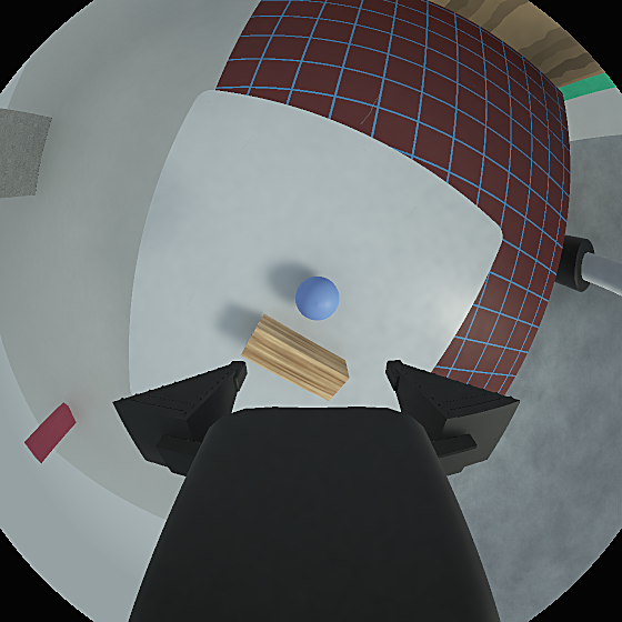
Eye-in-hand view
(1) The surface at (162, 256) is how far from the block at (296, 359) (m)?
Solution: 0.182
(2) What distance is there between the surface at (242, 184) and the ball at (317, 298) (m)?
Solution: 0.130
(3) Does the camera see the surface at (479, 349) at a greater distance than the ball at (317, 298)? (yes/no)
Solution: yes
